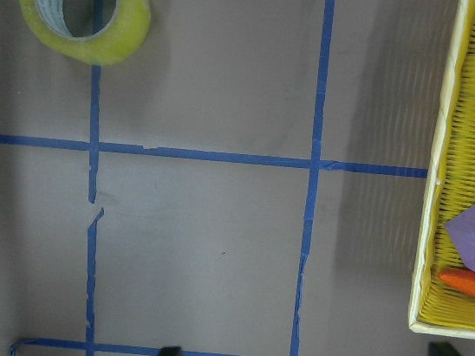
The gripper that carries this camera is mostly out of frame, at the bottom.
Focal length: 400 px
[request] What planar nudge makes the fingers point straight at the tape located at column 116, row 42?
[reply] 0.164 m left; 0.193 m up
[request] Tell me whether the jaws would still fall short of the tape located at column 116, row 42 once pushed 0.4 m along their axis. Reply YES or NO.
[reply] NO
